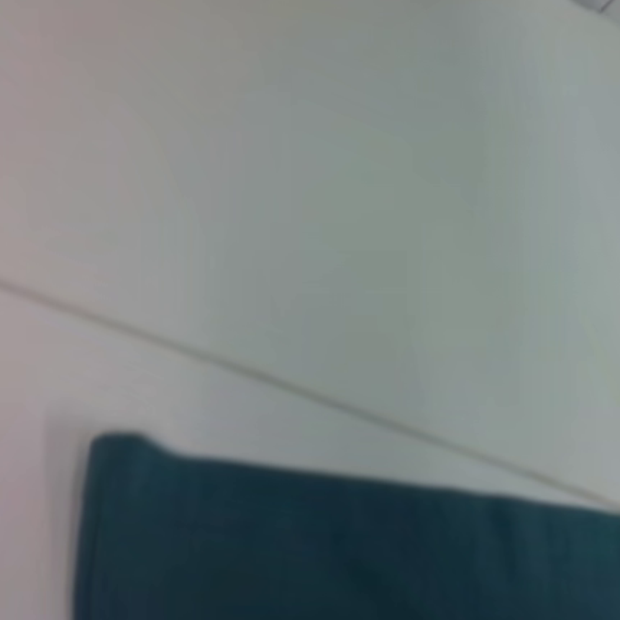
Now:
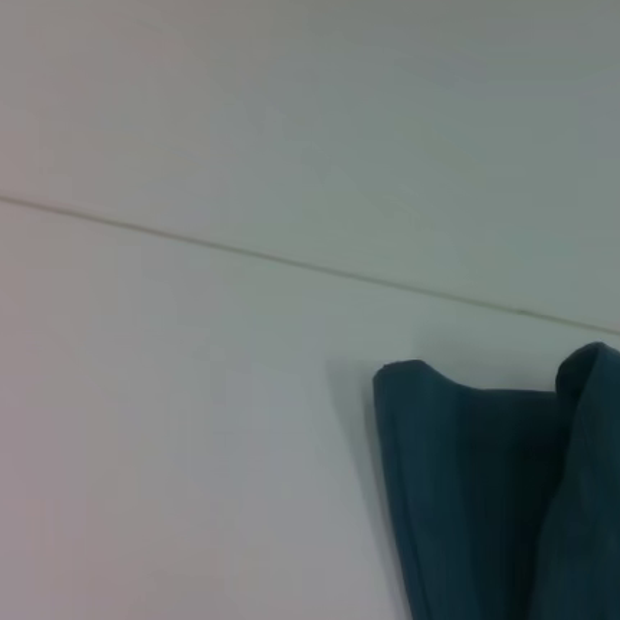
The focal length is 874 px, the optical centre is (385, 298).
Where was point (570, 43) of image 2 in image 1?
[372, 91]
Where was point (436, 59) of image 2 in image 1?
[238, 87]
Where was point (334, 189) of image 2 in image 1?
[100, 220]
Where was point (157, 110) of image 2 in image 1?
out of view
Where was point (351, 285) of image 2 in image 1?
[95, 331]
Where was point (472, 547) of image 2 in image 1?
[152, 617]
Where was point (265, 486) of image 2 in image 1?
out of view
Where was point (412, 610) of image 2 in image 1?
out of view
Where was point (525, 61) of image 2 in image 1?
[326, 103]
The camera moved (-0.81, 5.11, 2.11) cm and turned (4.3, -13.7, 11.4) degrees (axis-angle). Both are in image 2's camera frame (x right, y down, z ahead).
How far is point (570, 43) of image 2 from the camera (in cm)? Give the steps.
Match in image 1: (372, 91)
Lens distortion: small
Corrected for the turn = (372, 91) rotated by (-4.3, 13.7, -11.4) degrees = (547, 141)
Disparity in y = 141 - 43 = 98 px
Pixels from centre = 141 - 298 = -157 px
Depth = (focal length × move down - pixels from centre × move ahead) / disparity = (874 × 5.11 - (-157) × 2.11) / 98 = (4466.14 - (-331.27)) / 98 = 4797.41 / 98 = 49.0 cm
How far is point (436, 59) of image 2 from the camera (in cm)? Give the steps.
Match in image 1: (238, 87)
Lens distortion: small
Corrected for the turn = (238, 87) rotated by (-4.3, 13.7, -11.4) degrees = (417, 170)
Disparity in y = 170 - 59 = 111 px
Pixels from centre = 170 - 298 = -128 px
Depth = (focal length × move down - pixels from centre × move ahead) / disparity = (874 × 5.11 - (-128) × 2.11) / 111 = (4466.14 - (-270.08)) / 111 = 4736.22 / 111 = 42.7 cm
